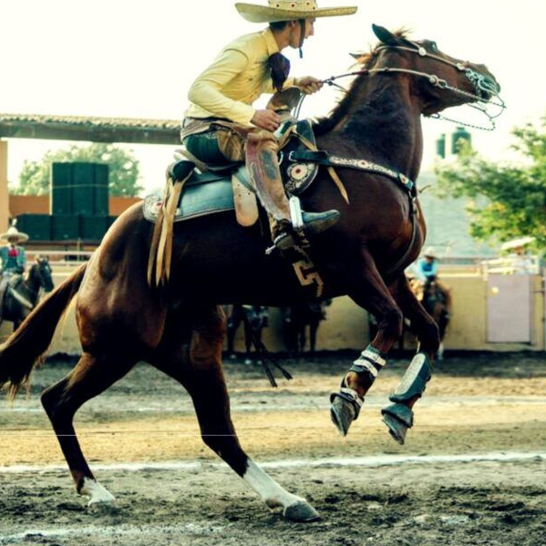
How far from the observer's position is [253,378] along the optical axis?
18.7 meters

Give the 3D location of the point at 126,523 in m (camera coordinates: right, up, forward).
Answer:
(-0.79, -1.35, 6.28)

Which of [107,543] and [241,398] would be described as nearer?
[107,543]

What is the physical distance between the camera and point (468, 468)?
8236mm

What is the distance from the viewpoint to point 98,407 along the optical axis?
1401 cm

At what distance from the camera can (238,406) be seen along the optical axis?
46.9 ft

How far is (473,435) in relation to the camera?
416 inches

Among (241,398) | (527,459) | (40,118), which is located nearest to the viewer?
(527,459)

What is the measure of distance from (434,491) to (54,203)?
22.9 meters

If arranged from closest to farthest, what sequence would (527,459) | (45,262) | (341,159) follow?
(341,159) < (527,459) < (45,262)

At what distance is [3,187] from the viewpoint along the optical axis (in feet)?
98.0

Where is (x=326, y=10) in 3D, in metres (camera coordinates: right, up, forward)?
(0.33, 1.59, 6.99)

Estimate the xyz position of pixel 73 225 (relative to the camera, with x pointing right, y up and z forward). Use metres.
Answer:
(-4.94, 1.17, 28.58)

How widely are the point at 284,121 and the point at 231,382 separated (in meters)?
11.5

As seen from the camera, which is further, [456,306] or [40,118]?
[40,118]

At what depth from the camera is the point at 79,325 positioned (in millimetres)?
7038

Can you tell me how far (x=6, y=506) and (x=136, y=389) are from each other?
1017cm

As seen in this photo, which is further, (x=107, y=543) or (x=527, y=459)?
(x=527, y=459)

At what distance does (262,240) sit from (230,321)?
15.2 m

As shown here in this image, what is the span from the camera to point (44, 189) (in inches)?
2477

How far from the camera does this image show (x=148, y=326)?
6.93 meters

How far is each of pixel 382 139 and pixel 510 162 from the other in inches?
1374

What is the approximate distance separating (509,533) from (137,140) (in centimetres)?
2522
